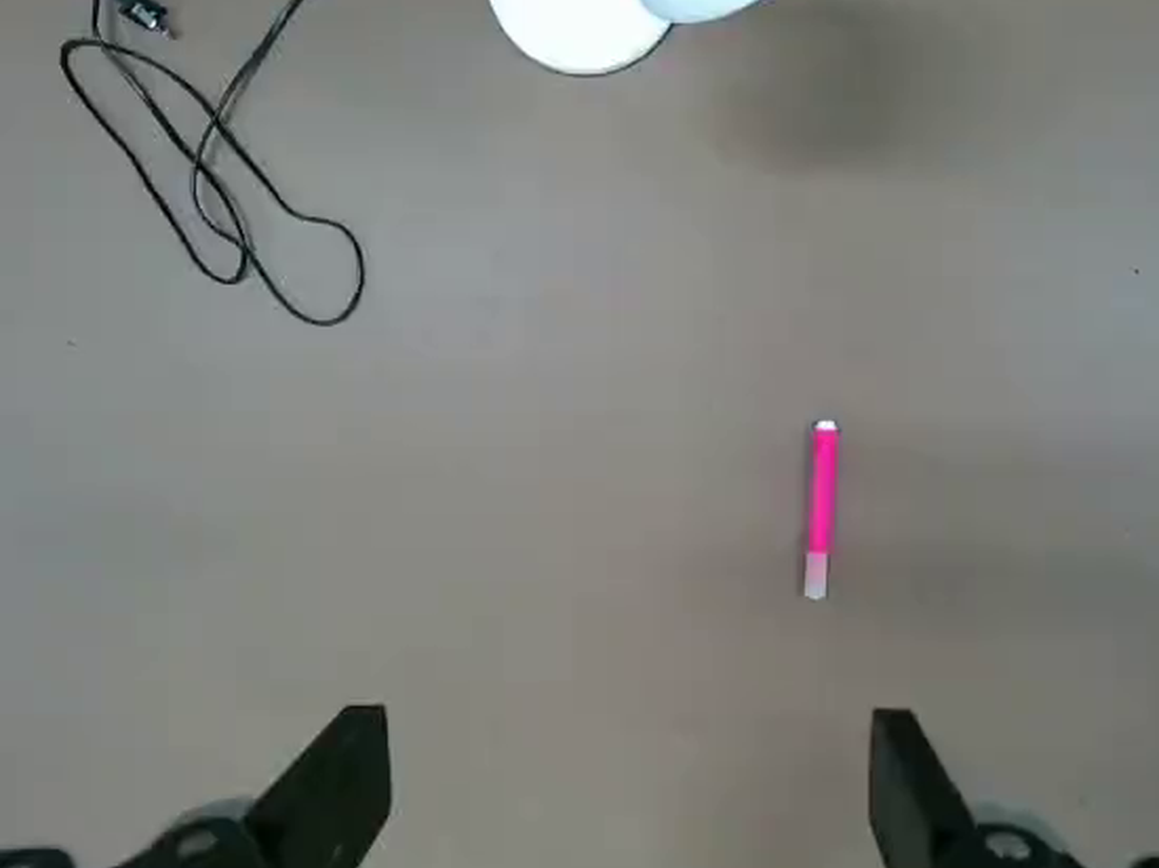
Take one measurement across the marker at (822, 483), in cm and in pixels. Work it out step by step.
True size: about 13.3 cm
Edge pixels: (817, 599), (825, 420)
Size in pixels = sqrt((825 - 817)^2 + (599 - 420)^2) = 179 px
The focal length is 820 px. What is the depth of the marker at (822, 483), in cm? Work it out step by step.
Depth = focal length * true size / size in pixels = 820 * 13.3 / 179 = 60.9 cm
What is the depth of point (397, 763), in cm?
64.5
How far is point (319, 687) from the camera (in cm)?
64.0
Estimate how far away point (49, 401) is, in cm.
61.8
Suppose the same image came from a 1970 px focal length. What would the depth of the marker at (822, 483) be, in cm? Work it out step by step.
Depth = focal length * true size / size in pixels = 1970 * 13.3 / 179 = 146.4 cm
